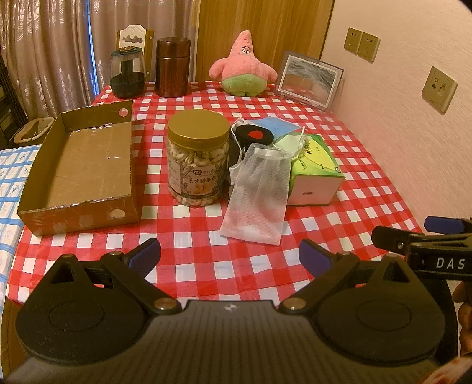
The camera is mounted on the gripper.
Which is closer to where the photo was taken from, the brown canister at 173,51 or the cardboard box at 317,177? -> Pretty sure it's the cardboard box.
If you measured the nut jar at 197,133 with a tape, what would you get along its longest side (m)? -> About 0.161 metres, I think.
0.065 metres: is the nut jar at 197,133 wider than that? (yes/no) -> yes
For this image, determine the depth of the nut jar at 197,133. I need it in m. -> Maybe 0.294 metres.
